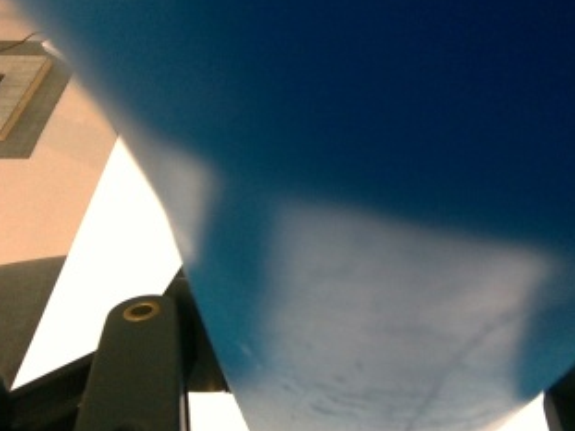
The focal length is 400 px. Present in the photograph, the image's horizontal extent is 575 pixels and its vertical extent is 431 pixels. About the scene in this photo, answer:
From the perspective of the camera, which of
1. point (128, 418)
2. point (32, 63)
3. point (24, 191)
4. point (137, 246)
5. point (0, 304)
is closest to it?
point (128, 418)

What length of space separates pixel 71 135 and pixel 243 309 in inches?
59.34

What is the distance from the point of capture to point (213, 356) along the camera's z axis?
0.083 meters

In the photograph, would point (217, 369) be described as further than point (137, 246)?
No

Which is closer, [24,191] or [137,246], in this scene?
[137,246]

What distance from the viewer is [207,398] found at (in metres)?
0.244

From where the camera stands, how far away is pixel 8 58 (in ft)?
5.230

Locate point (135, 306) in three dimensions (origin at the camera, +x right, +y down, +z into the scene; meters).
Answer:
(-0.029, 0.017, 0.078)

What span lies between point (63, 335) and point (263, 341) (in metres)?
0.252

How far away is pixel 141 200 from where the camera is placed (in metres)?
0.330

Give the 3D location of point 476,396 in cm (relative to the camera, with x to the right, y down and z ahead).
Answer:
(3.5, 3.3, 7.2)

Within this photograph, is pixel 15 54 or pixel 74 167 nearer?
pixel 74 167

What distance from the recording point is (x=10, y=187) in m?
1.243

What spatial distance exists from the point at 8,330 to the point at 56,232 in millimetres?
902

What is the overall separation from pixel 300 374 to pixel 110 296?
24.7cm

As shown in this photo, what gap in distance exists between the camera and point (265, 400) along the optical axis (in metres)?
0.086

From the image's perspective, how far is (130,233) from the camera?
0.313 metres

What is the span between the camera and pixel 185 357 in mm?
79

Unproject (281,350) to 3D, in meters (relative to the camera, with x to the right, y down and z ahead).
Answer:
(-0.001, 0.023, 0.070)

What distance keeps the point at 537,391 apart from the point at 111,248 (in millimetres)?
293

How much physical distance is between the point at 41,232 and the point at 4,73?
79.2 centimetres

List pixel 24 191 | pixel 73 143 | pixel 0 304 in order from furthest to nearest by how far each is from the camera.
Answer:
pixel 73 143 → pixel 24 191 → pixel 0 304

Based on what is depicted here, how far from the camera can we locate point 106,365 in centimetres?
6.2
